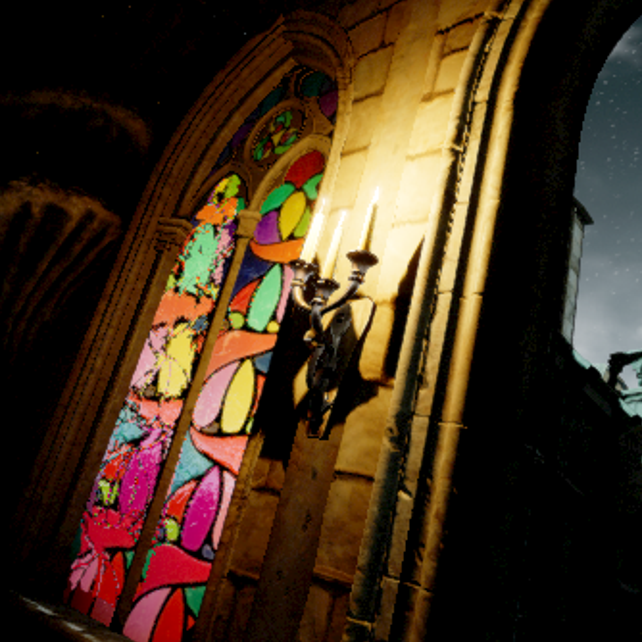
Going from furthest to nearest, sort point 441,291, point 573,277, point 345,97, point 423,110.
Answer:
point 573,277
point 345,97
point 423,110
point 441,291

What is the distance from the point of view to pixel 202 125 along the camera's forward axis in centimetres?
493

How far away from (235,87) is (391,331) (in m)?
3.19

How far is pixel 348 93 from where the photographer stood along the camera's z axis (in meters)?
3.71

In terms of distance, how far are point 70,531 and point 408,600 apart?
2828 millimetres

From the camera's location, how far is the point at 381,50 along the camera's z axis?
3.60 meters

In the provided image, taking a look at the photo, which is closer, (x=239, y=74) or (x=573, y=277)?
(x=239, y=74)

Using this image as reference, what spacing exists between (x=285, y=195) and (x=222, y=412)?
8.63ft

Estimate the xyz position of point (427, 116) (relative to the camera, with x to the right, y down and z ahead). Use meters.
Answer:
(0.51, -0.98, 2.93)

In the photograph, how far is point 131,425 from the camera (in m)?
4.54

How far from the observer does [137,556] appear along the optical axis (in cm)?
354

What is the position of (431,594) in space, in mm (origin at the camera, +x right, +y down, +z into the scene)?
(348, 869, 1967)

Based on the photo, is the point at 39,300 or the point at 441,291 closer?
the point at 441,291

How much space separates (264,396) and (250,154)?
229 cm

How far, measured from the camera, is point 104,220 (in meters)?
4.57

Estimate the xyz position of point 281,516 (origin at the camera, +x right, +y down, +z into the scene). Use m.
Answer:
(-0.16, 0.79, 2.50)

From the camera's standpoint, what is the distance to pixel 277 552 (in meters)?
2.44

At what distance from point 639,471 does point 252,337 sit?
1184cm

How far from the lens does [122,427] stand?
14.3 ft

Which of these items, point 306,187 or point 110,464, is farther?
point 306,187

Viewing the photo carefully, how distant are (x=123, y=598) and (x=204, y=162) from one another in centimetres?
320

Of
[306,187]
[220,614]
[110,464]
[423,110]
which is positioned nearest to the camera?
[220,614]

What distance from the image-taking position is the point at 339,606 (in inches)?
85.2
